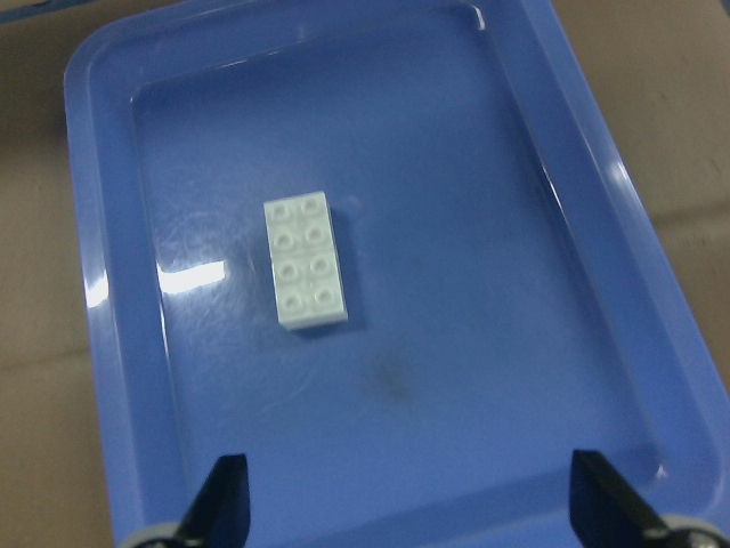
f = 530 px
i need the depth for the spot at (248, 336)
The spot at (248, 336) lies at roughly 0.272 m from the camera.
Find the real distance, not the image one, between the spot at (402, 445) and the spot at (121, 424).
Between the spot at (402, 445) and the spot at (121, 424), the distance is 0.128 m.
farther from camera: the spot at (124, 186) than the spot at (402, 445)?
yes
